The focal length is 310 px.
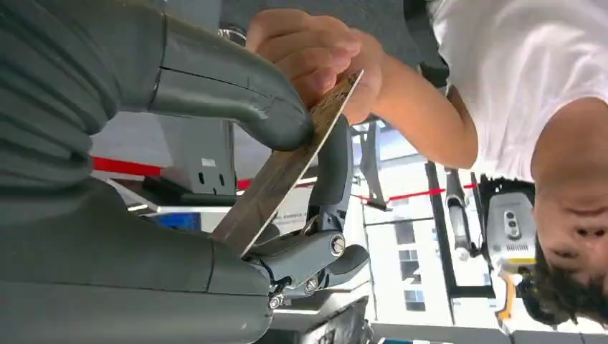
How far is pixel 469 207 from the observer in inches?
65.00

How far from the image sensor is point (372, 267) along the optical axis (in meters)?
5.158

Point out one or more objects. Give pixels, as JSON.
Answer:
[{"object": "thin brownish card", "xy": [287, 168]}]

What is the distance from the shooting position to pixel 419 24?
76.5cm

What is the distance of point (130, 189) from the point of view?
3.279 feet
